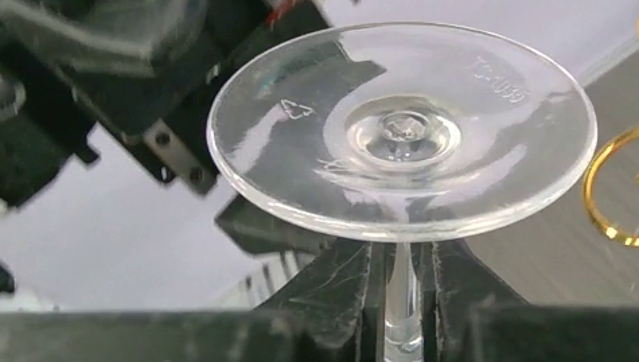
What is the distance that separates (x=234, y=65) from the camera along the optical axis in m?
0.237

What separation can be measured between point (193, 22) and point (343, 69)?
0.040 m

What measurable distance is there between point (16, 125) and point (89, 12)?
137 mm

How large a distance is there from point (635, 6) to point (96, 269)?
837 millimetres

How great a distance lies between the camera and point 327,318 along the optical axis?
80 millimetres

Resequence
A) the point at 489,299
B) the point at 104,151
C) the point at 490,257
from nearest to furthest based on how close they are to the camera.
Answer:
the point at 489,299, the point at 490,257, the point at 104,151

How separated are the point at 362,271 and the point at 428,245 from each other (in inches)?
0.68

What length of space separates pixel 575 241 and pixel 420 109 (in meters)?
0.524

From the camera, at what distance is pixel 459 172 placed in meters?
0.120

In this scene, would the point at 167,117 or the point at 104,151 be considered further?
the point at 104,151

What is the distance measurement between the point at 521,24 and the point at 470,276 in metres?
0.760

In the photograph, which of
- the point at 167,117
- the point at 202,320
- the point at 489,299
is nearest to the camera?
the point at 202,320

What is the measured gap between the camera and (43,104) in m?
0.307

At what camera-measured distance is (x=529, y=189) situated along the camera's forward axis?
10.9cm

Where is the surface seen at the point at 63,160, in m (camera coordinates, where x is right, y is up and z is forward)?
(-0.128, 0.011, 0.321)

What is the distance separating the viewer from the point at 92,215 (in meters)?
0.760

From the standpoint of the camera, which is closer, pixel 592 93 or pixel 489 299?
pixel 489 299

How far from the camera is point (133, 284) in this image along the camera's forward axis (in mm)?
821

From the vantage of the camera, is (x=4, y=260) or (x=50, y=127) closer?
(x=50, y=127)

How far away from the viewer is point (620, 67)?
2.403 feet

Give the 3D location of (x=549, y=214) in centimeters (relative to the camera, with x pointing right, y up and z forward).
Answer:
(26.3, -3.9, 63.6)

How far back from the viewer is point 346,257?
4.15 inches

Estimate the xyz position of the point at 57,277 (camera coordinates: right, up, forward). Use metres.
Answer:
(-0.320, -0.119, 0.792)
